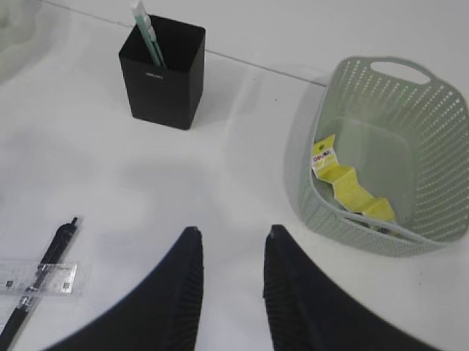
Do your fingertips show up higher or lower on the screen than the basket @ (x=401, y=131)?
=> Lower
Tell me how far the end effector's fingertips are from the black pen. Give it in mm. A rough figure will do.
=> Around 293 mm
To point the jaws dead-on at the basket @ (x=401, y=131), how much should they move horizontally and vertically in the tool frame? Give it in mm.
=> 224 mm right, 84 mm down
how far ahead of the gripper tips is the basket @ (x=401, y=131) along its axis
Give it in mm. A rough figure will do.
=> Around 335 mm
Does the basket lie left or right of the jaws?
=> Right
